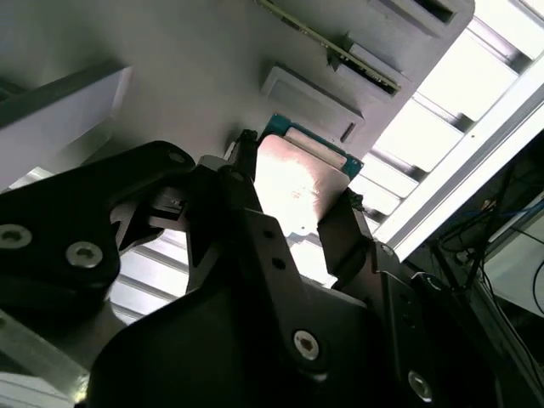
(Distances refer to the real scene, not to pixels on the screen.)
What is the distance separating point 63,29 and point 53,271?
17.2cm

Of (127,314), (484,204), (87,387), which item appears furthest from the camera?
(484,204)

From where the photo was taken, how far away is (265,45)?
17.5cm

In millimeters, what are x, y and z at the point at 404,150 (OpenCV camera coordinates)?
(84, -32, 211)

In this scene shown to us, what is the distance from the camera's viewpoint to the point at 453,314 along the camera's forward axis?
9.7 centimetres

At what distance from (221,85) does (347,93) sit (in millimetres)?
70

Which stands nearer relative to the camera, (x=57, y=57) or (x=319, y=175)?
(x=319, y=175)

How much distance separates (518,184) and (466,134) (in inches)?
45.63

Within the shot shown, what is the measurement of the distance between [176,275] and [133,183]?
207mm

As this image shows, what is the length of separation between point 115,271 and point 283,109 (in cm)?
14.3

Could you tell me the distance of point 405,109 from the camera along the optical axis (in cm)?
19.6

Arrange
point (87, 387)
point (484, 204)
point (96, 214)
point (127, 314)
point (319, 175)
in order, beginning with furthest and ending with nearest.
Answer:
point (484, 204)
point (127, 314)
point (319, 175)
point (96, 214)
point (87, 387)

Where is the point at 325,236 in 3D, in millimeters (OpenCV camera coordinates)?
(24, 15, 148)

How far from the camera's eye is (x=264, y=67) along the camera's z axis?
0.18m

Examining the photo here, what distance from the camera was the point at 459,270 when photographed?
1.19 metres

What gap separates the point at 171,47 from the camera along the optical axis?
178 millimetres

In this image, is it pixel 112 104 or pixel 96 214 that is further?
pixel 112 104

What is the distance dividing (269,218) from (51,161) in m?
0.19

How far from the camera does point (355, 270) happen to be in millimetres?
122

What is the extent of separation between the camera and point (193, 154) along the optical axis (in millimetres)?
211

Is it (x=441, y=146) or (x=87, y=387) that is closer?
(x=87, y=387)

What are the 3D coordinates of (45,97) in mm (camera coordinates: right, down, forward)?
(-87, -41, 129)

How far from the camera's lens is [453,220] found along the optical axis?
1198 millimetres
